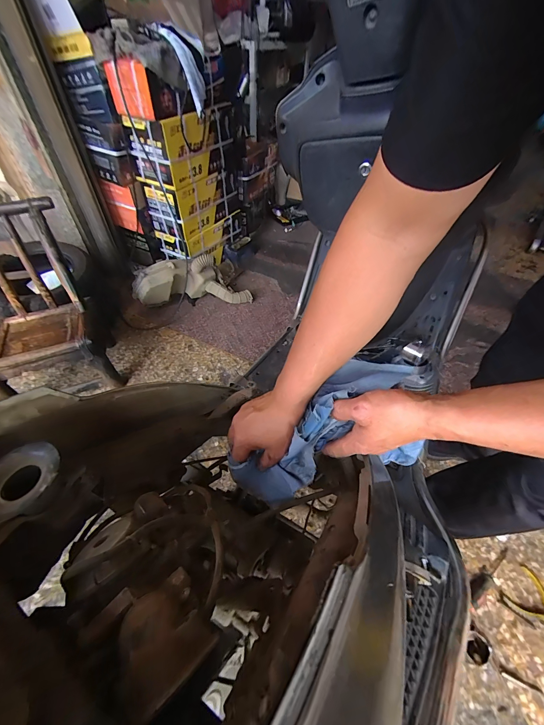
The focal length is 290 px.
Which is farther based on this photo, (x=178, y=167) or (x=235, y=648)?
(x=178, y=167)

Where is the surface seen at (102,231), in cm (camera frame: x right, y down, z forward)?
(-70.2, -54.4, 121.6)

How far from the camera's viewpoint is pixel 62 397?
350 millimetres

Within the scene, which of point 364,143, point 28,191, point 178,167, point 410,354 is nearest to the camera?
point 364,143

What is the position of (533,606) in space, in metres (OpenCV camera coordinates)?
(0.593, 0.553, 0.664)

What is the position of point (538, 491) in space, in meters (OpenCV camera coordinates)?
(0.386, 0.188, 0.425)

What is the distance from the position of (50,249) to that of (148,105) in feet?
1.690

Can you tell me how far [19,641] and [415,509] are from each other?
1.587ft

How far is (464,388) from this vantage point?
1044mm

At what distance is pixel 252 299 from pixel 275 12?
134.7 cm

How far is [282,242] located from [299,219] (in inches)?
10.96

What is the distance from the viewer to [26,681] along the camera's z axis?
0.165 metres

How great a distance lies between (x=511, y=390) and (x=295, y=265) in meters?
1.262

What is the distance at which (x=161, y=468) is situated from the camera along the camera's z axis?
46.5cm

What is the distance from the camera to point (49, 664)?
185 millimetres

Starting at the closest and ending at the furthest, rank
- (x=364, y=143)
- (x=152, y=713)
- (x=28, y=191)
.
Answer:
1. (x=152, y=713)
2. (x=364, y=143)
3. (x=28, y=191)

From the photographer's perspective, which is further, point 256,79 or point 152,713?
point 256,79

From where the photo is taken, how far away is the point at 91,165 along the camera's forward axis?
1054mm

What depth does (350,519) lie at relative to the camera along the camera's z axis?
0.340 metres

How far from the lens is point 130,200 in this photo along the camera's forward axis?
1128 millimetres

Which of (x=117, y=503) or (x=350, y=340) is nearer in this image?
(x=350, y=340)

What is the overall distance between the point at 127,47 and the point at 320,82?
0.636m

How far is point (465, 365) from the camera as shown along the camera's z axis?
109.1 cm
